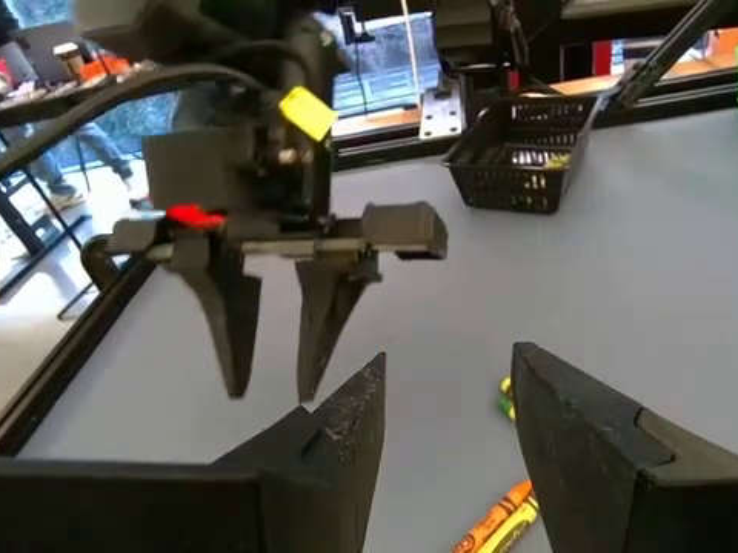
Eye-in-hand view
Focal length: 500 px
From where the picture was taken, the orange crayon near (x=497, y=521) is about 23.1 centimetres away.
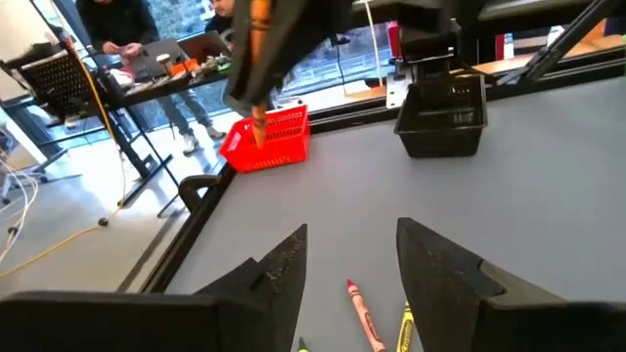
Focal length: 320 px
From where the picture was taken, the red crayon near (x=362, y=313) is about 27.6 centimetres away.
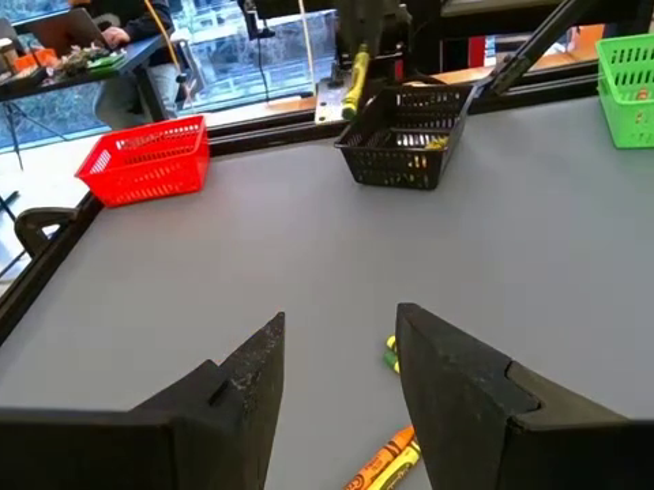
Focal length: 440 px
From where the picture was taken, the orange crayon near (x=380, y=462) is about 23.7 centimetres away.
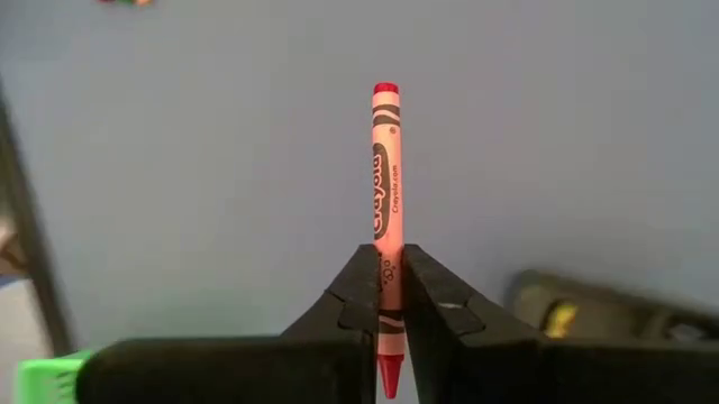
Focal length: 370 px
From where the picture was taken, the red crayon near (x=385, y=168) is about 10.9 centimetres away.
